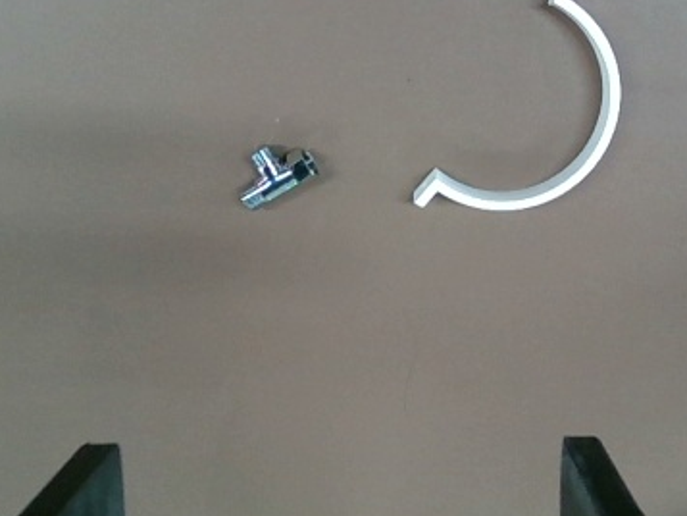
**Question:** What move in the plane normal to the approach direction makes the tool tip face the small metal fitting @ (278, 174) head-on? Use cm. Leave out the unit. Count right and down as positive.
**Answer:** -7.2, -3.1

**Question:** What advance is still needed to bring the fingertips level with the small metal fitting @ (278, 174)? Use cm. Leave out the unit.
**Answer:** 37.3

